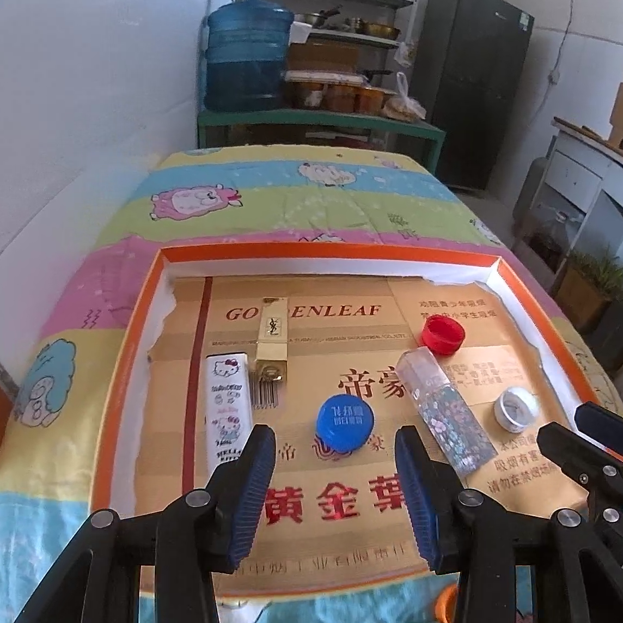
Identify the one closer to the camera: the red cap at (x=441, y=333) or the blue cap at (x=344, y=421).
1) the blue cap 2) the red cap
1)
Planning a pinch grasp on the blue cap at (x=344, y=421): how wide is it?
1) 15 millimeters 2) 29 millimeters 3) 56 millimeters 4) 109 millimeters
2)
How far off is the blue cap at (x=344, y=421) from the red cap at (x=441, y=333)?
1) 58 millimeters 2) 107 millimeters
2)
